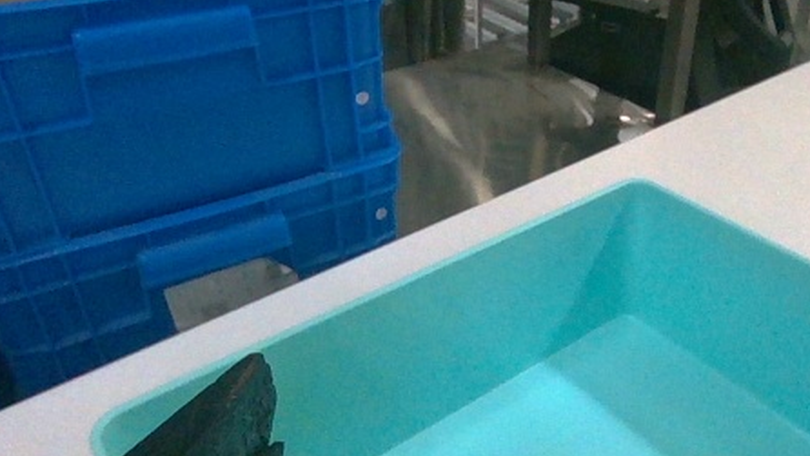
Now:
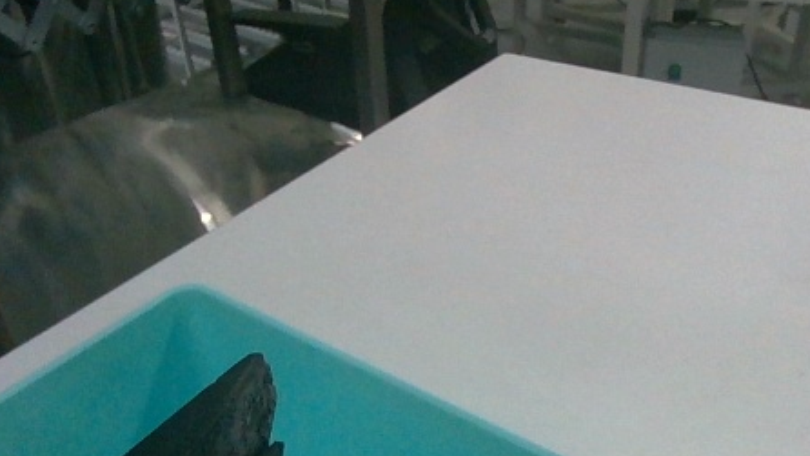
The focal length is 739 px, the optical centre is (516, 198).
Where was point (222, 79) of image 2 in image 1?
[531, 47]
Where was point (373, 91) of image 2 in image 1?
[677, 74]
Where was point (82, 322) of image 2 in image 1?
[491, 212]
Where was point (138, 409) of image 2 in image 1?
[582, 273]
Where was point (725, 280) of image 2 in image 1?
out of view
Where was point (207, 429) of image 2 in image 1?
on the gripper
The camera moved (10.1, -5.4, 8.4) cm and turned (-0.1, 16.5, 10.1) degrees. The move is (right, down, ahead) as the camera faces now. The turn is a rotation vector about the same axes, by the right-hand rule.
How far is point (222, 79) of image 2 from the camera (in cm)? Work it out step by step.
Match in image 1: (531, 47)
Lens distortion: small
Corrected for the turn = (531, 47) rotated by (0.1, -16.5, -10.1) degrees = (286, 58)
Shift in x = 286 − 222 = 64 px
Pixels from centre = 286 − 516 = -230 px
Depth = (focal length × move right − pixels from centre × move ahead) / shift = (739 × 10.1 − (-230) × 8.4) / 64 = (7463.9 − (-1932)) / 64 = 9395.9 / 64 = 146.8 cm
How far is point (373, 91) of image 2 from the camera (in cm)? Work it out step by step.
Match in image 1: (677, 74)
Lens distortion: small
Corrected for the turn = (677, 74) rotated by (0.1, -16.5, -10.1) degrees = (439, 67)
Shift in x = 439 − 373 = 66 px
Pixels from centre = 439 − 516 = -77 px
Depth = (focal length × move right − pixels from centre × move ahead) / shift = (739 × 10.1 − (-77) × 8.4) / 66 = (7463.9 − (-646.8)) / 66 = 8110.7 / 66 = 122.9 cm
